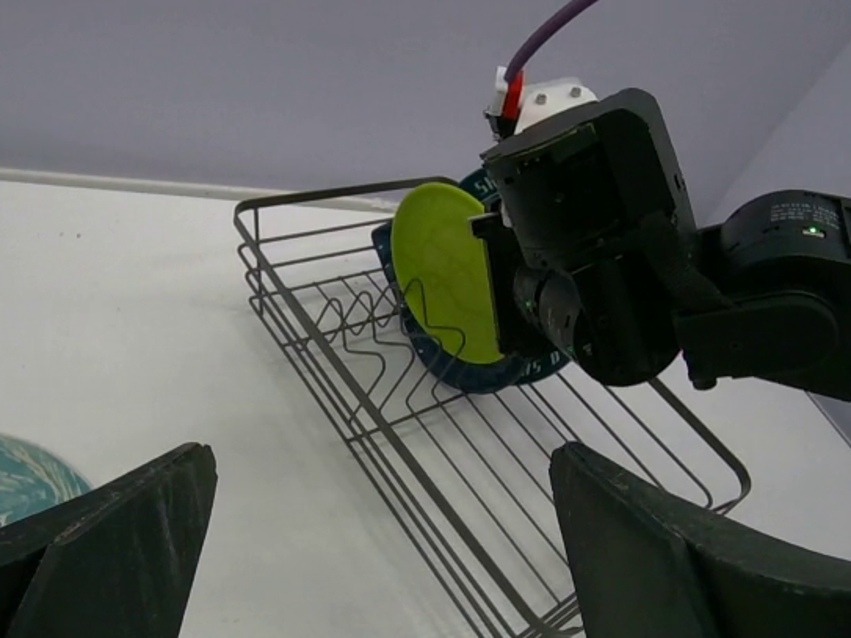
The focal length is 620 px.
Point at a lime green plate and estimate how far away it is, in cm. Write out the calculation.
Position in the image: (439, 259)
Edge pixels: (431, 183), (453, 356)
Apparent size = √((453 - 431)² + (356 - 183)²) = 174 px
Real size ≈ 14.4 cm
Distance = focal length · real size / apparent size = 620 · 14.4 / 174 = 51.3 cm
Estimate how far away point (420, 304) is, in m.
0.54
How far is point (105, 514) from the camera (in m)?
0.10
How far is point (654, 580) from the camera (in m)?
0.09
